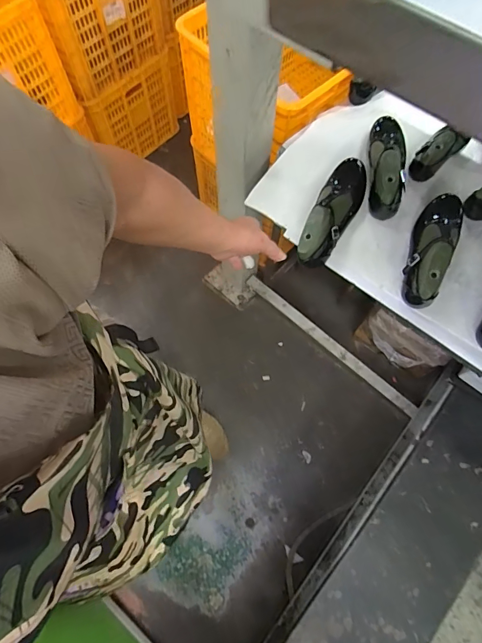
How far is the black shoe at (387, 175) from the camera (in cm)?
81.7
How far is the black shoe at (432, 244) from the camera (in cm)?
75.3
